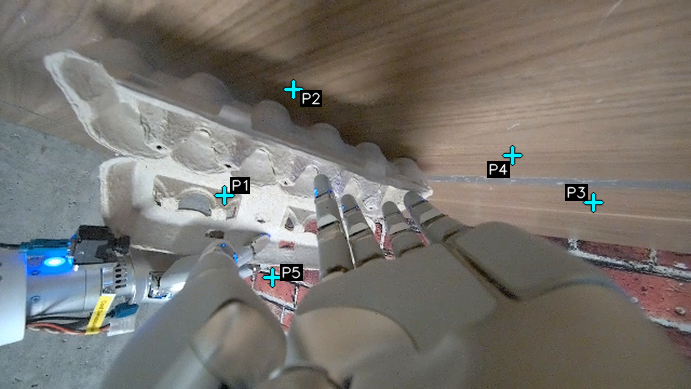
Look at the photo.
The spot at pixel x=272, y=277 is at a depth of 78.6 cm.
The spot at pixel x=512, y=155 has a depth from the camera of 21.0 cm.
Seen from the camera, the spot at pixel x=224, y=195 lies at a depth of 27.4 cm.
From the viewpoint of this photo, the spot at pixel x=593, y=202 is 26.4 cm away.
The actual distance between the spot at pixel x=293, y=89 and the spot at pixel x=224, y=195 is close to 14.6 cm.
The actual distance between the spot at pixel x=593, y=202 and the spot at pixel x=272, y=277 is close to 75.7 cm.
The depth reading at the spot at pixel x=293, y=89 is 19.3 cm.
